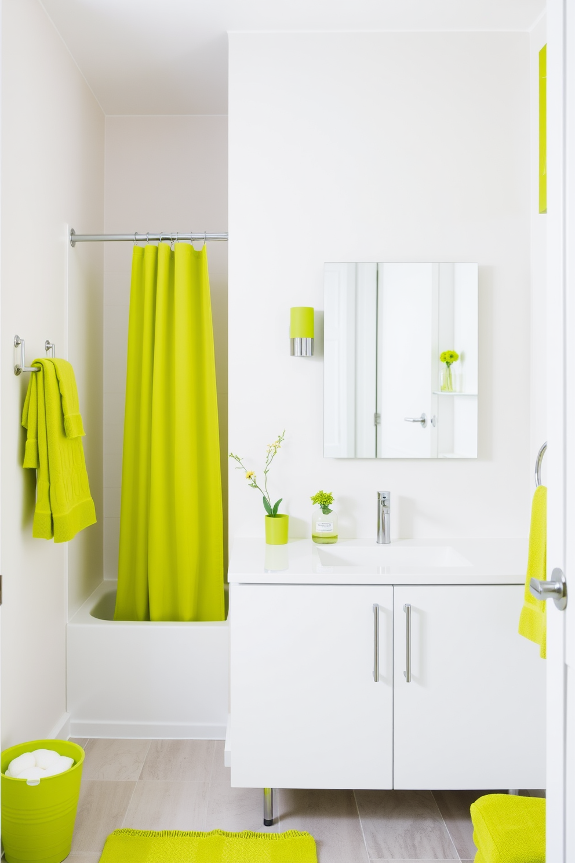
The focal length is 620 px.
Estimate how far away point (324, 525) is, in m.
2.152
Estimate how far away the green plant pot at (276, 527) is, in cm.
212.9
